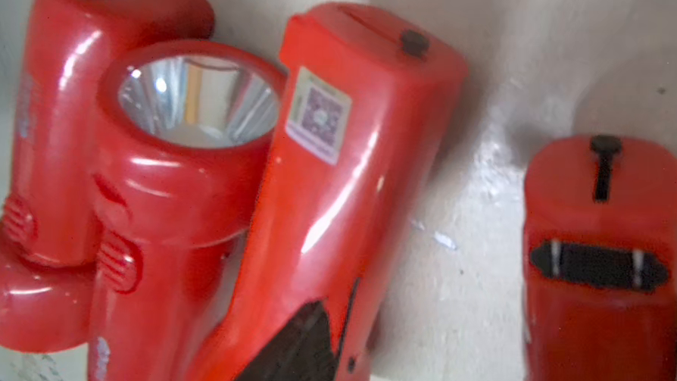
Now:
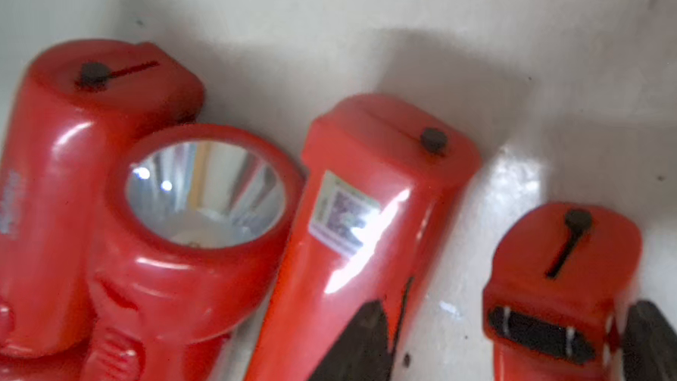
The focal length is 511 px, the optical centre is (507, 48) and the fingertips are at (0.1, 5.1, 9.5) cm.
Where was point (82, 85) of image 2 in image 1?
out of view
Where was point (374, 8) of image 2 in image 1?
out of view
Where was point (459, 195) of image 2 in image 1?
[442, 99]
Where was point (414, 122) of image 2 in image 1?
[395, 25]
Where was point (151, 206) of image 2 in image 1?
[146, 110]
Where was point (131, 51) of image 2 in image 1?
out of view
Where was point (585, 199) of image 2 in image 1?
[581, 115]
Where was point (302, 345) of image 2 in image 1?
[284, 250]
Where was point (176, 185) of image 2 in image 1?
[172, 94]
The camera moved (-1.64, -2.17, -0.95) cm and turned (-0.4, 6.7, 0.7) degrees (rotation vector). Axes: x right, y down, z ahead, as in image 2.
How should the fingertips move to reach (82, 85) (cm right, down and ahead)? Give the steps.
Match in image 1: out of view, so can't triangulate
Depth by eye: about 13.0 cm
Right of the camera = (x - centre x) * depth / focal length = (82 - 507) * 13.0 / 511 = -10.8 cm
Down from the camera = (y - centre y) * depth / focal length = (85 - 48) * 13.0 / 511 = 0.9 cm
From the fingertips = (right, down, depth) - fingertips = (-10.8, 0.9, 13.0) - (0.1, 5.1, 9.5) = (-10.9, -4.2, 3.5) cm
Is that point where the fingertips would close? no
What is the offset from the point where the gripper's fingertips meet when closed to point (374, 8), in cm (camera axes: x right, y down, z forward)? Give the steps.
Match in image 1: out of view, so can't triangulate
Depth by eye: about 13.3 cm
Right of the camera = (x - centre x) * depth / focal length = (374 - 507) * 13.3 / 511 = -3.5 cm
Down from the camera = (y - centre y) * depth / focal length = (8 - 48) * 13.3 / 511 = -1.0 cm
From the fingertips = (right, down, depth) - fingertips = (-3.5, -1.0, 13.3) - (0.1, 5.1, 9.5) = (-3.6, -6.1, 3.8) cm
Is that point where the fingertips would close? no
